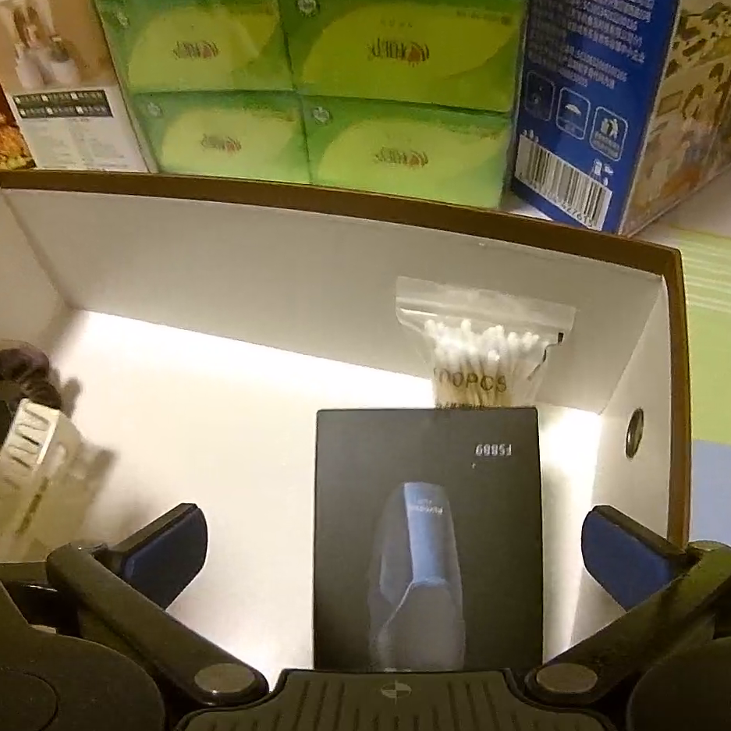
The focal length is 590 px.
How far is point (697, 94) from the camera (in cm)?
28.5
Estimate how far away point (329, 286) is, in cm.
25.7
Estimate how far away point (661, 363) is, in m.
0.19
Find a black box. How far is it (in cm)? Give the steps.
Pixel: (428, 515)
Endpoints: (314, 540), (541, 538)
Span in pixels = sqrt((541 - 314)^2 + (540 - 538)^2) = 227 px
Physical span: about 7.7 cm
Depth = focal length * physical span / span in pixels = 590 * 7.7 / 227 = 20.0 cm
